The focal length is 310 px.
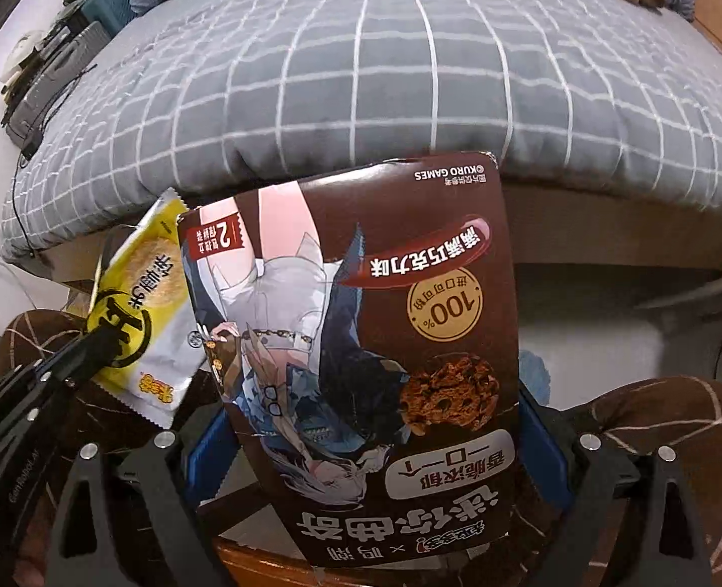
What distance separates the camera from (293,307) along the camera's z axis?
77mm

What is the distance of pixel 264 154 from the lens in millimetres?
153

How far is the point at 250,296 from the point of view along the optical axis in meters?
0.078

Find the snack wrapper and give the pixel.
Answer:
(142, 308)

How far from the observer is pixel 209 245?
7.7 cm

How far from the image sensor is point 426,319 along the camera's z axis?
0.076 m

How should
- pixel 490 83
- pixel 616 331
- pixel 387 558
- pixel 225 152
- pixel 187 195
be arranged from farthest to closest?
1. pixel 616 331
2. pixel 187 195
3. pixel 225 152
4. pixel 490 83
5. pixel 387 558

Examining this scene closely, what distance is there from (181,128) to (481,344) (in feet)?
0.684

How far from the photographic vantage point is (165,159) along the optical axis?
16.4 cm

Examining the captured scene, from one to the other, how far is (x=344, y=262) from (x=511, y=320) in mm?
47

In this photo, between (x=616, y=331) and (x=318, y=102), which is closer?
(x=318, y=102)

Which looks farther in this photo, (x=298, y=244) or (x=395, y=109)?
(x=395, y=109)

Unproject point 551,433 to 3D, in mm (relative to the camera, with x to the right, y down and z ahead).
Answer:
(51, 39, 66)

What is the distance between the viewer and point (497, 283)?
2.94 inches

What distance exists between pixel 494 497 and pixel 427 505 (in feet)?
0.081

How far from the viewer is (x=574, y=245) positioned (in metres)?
0.236

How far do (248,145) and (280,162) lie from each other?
23 millimetres

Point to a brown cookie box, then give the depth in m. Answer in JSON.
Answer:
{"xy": [363, 341], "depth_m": 0.078}

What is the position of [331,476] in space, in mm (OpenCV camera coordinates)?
(-10, 55, 82)
